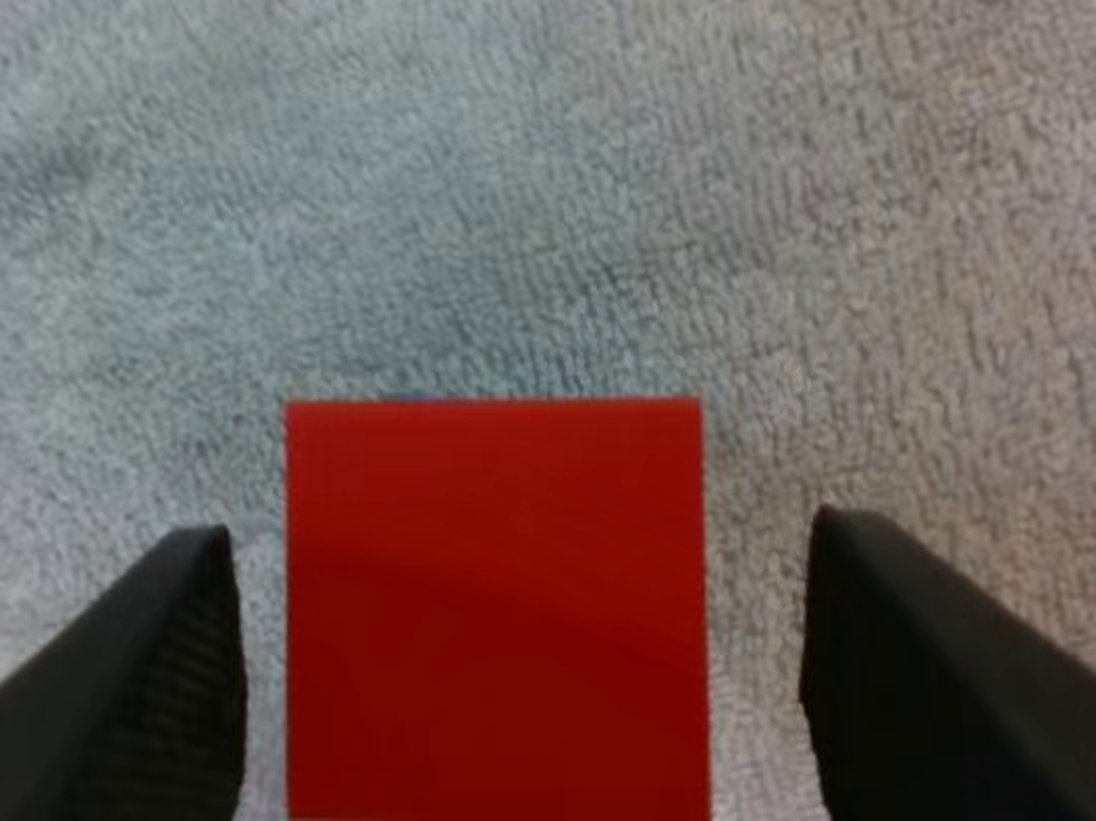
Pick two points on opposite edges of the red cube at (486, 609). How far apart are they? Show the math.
Physical size ≈ 3.8 cm
Endpoints: (291, 611), (706, 608)
Apparent size = √((706 - 291)² + (611 - 608)²) = 415 px
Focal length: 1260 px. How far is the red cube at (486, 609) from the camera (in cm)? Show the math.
Depth = focal length × physical size / apparent size = 1260 × 3.8 / 415 = 11.5 cm
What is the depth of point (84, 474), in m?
0.20
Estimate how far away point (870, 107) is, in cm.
19.6
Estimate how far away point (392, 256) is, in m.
0.20
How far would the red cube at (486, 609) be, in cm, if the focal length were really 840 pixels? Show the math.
Depth = focal length × physical size / apparent size = 840 × 3.8 / 415 = 7.7 cm
